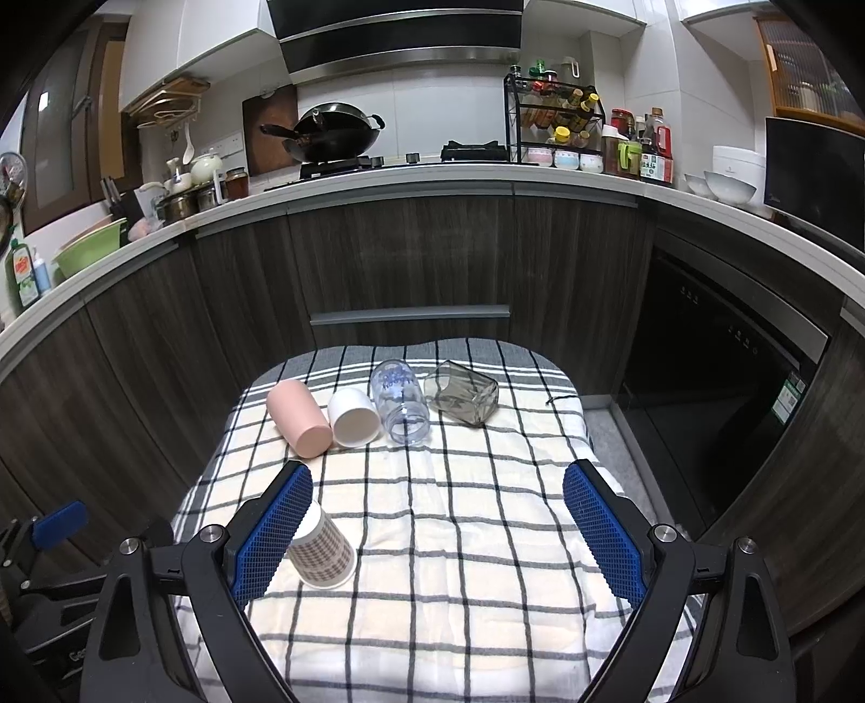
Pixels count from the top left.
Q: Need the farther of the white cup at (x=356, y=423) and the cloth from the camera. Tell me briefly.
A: The white cup lies farther out.
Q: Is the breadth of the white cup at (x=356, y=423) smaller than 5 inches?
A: yes
